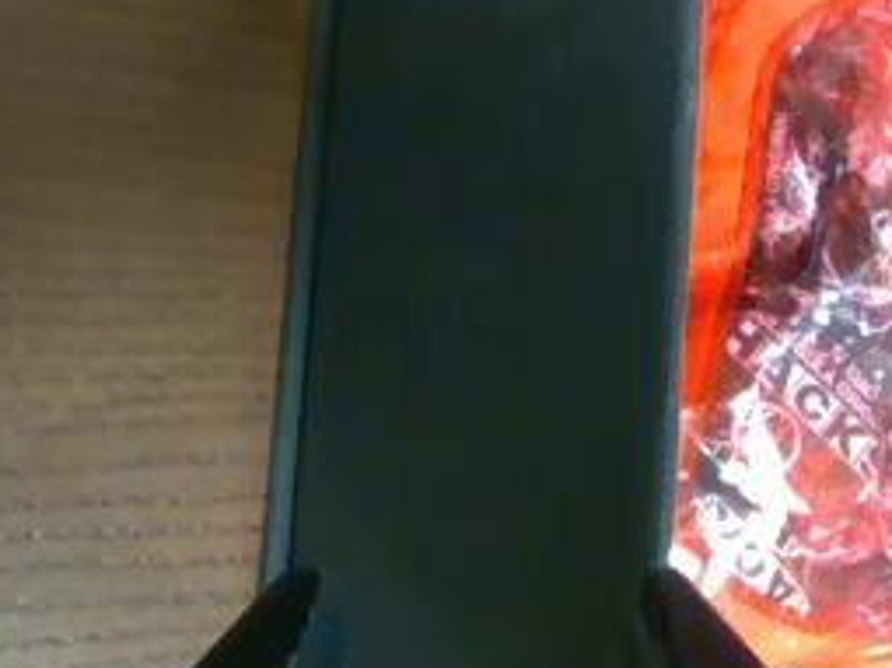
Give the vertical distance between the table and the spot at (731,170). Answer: It's 2.8 inches up.
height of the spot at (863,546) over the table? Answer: It's 2.8 inches up.
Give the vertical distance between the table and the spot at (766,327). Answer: Its height is 2.8 inches.
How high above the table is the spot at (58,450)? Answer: It's 0.0 inches up.
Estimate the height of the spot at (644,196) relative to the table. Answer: It's 3.2 inches up.
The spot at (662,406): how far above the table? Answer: It's 3.4 inches up.
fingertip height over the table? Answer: The tips are 3.0 inches up.
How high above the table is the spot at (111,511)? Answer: Its height is 0.0 inches.
